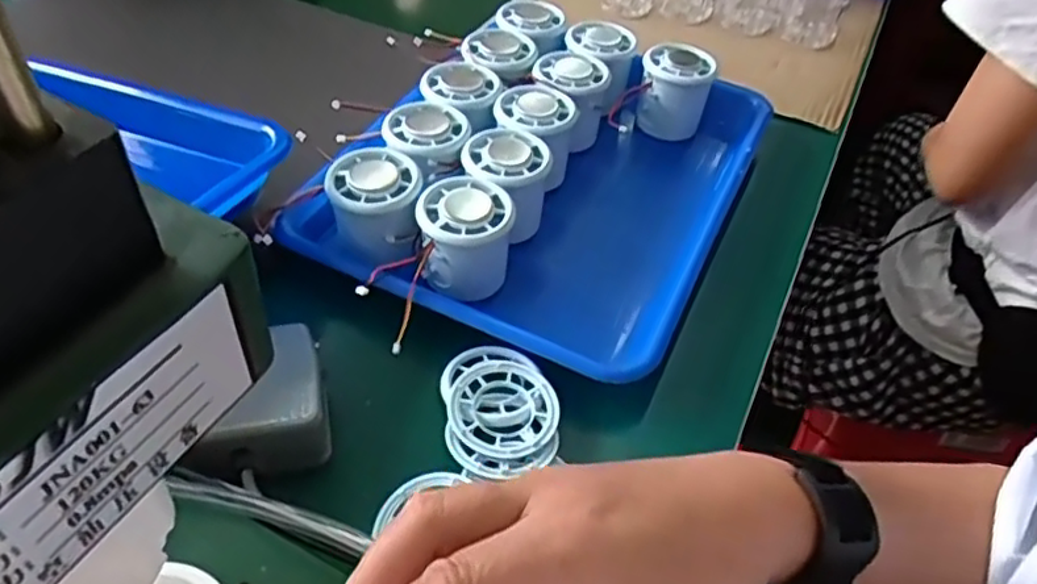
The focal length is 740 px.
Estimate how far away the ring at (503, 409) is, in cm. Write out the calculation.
Edges: (446, 409), (560, 409)
Physical size ≈ 6.0 cm
Apparent size = 560 − 446 = 114 px
Distance from the camera = focal length × physical size ÷ apparent size = 740 × 6.0 ÷ 114 = 38.9 cm
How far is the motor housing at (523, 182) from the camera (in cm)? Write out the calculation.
Edges: (510, 129), (510, 243)
Physical size ≈ 7.7 cm
Apparent size = 243 − 129 = 114 px
Distance from the camera = focal length × physical size ÷ apparent size = 740 × 7.7 ÷ 114 = 50.0 cm
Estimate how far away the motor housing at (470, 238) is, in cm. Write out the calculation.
Edges: (464, 175), (464, 301)
Physical size ≈ 7.7 cm
Apparent size = 301 − 175 = 126 px
Distance from the camera = focal length × physical size ÷ apparent size = 740 × 7.7 ÷ 126 = 45.2 cm
